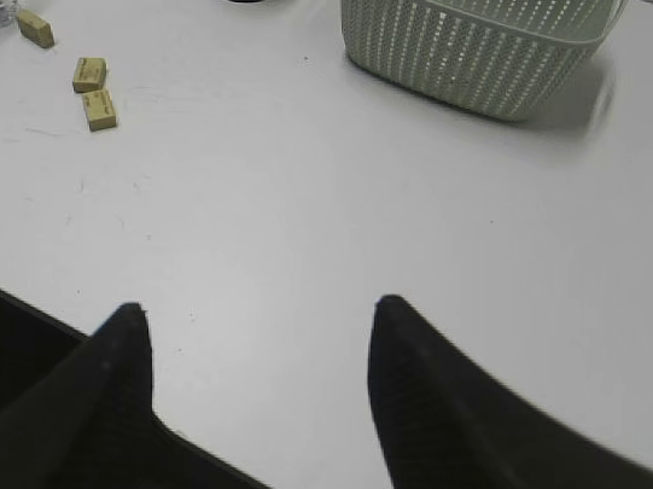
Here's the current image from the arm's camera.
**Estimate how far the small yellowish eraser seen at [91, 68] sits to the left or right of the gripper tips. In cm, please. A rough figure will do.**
13 cm left

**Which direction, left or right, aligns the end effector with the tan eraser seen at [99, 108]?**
left

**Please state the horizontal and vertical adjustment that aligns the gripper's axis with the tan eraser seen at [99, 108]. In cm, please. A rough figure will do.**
12 cm left, then 4 cm down

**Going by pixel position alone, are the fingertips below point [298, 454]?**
no

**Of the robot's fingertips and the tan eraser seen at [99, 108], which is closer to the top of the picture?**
the tan eraser seen at [99, 108]

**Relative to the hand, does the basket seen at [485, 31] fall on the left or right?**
right

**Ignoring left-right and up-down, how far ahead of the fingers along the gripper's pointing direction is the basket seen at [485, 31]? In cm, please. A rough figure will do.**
33 cm

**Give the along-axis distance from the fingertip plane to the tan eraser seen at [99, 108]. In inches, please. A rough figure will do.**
14 in

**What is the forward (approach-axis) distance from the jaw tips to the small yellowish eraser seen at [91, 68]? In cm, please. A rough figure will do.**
40 cm

